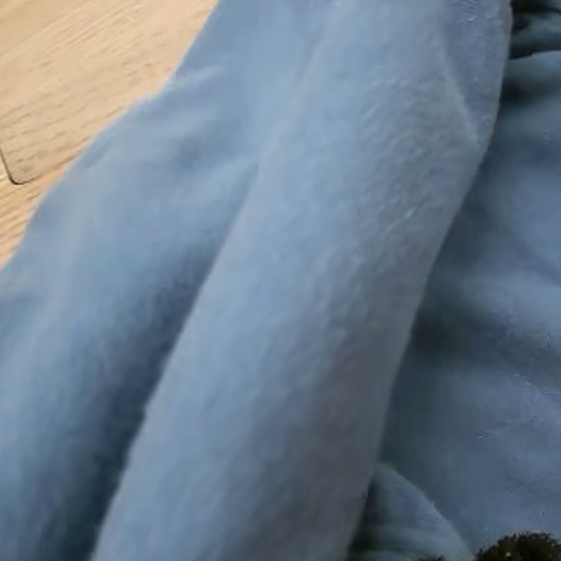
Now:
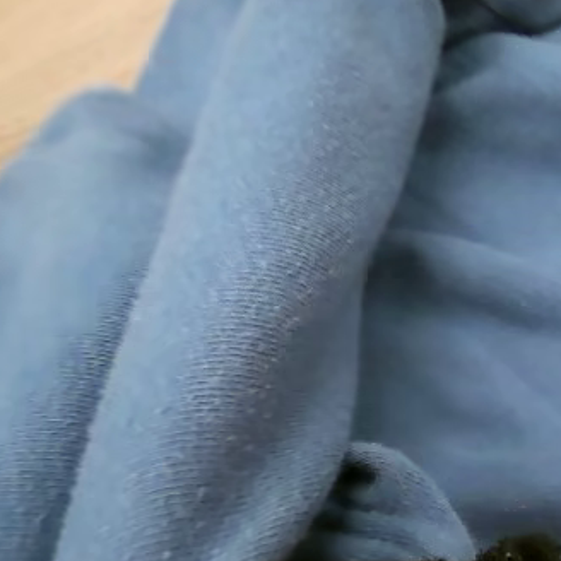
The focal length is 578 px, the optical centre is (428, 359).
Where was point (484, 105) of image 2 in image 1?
[557, 143]
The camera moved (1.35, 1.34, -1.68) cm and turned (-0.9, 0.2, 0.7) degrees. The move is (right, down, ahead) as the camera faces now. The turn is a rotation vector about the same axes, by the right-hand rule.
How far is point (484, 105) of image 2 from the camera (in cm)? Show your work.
Match in image 1: (557, 143)
Lens distortion: small
With the camera's turn undone = (557, 143) rotated by (0.9, -0.2, -0.7) degrees = (553, 131)
Shift in x = 553 - 484 = 69 px
Pixels from centre = 553 - 428 = 125 px
Depth = (focal length · move right - pixels from centre · move ahead) / shift = (578 · 1.35 - 125 · (-1.68)) / 69 = (780.3 - (-210)) / 69 = 990.3 / 69 = 14.4 cm
